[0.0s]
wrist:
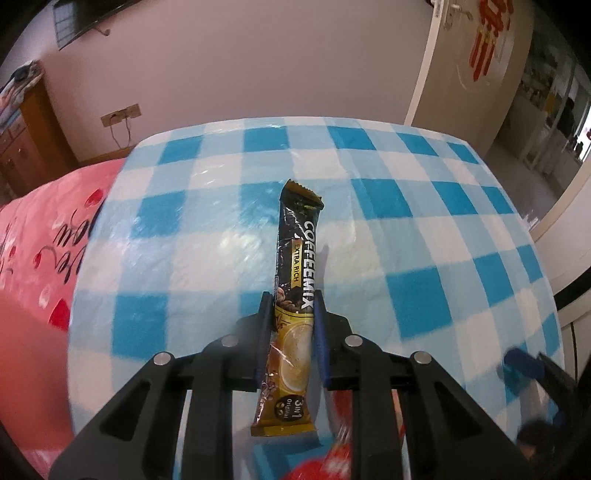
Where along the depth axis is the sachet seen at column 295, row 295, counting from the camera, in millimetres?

115

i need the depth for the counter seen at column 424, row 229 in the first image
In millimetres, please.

197

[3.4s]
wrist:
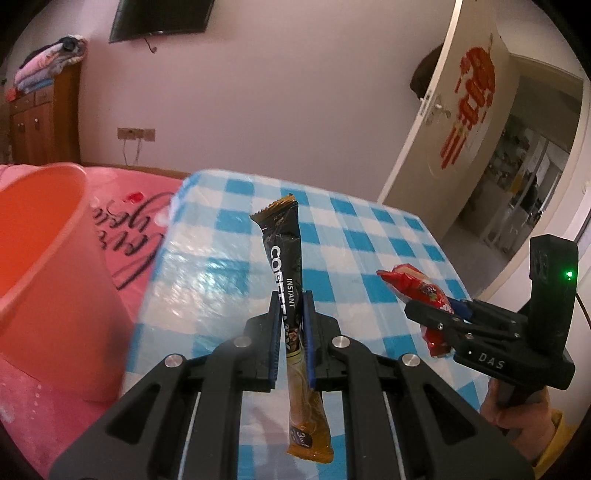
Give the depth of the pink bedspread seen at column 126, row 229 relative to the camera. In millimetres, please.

392

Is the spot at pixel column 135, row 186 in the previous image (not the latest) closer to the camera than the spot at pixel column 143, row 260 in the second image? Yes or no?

Yes

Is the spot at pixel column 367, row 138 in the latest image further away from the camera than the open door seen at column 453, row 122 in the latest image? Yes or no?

Yes

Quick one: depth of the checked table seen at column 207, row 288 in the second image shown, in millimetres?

248

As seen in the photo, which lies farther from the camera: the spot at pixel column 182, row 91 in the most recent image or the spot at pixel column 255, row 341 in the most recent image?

spot at pixel column 182, row 91 in the most recent image

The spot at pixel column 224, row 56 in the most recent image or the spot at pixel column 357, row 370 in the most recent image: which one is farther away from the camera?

spot at pixel column 224, row 56 in the most recent image

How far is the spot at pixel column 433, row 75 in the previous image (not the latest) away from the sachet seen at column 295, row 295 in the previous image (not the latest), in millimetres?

1060

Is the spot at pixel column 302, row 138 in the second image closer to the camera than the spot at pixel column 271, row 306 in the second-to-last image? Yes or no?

No

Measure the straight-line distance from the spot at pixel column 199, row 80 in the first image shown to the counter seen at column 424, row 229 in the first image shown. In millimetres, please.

1320

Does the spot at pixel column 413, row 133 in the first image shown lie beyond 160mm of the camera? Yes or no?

Yes

